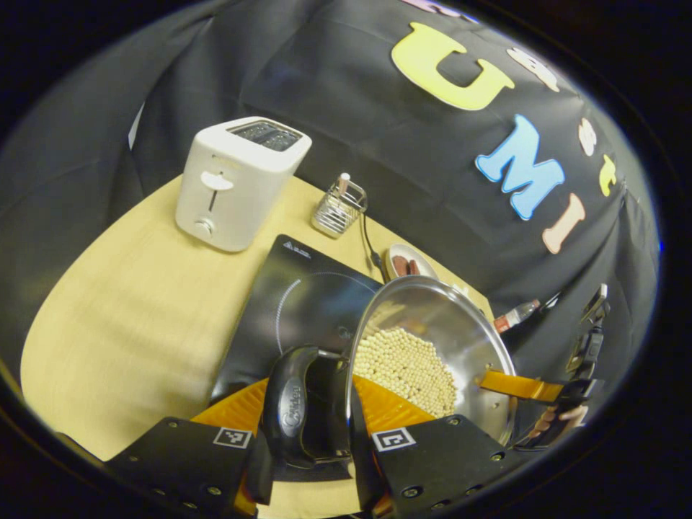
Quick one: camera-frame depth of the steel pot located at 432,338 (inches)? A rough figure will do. It's about 11 inches away.
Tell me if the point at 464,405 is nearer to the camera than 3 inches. No
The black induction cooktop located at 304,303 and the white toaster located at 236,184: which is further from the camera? The black induction cooktop is deeper.
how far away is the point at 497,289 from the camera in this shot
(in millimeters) I'd estimate 935 millimeters.
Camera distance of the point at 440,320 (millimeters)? That's 265 millimeters.
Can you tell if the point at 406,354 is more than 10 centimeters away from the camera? Yes
